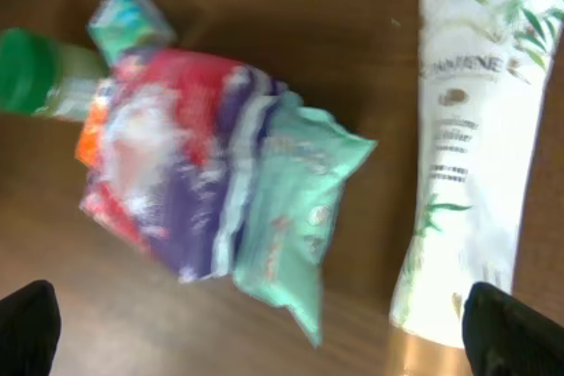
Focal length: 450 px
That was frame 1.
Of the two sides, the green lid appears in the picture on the left.
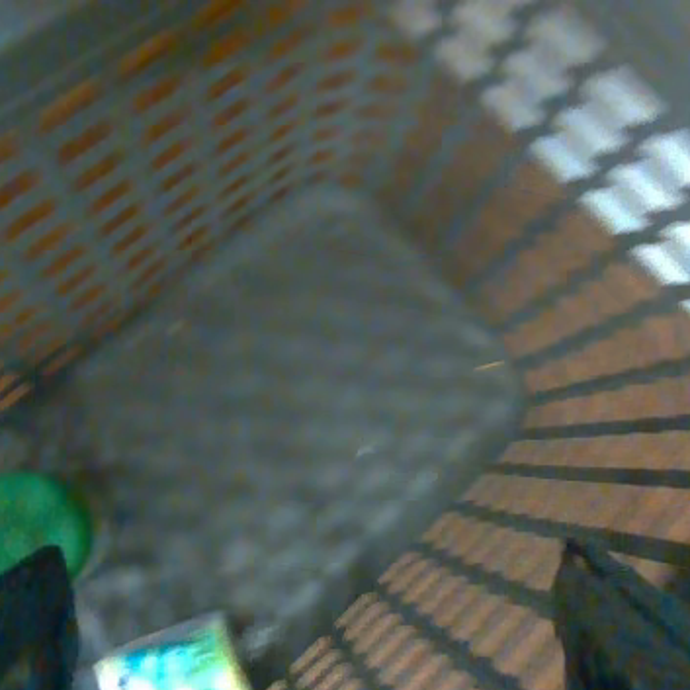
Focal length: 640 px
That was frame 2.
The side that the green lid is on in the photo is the left.
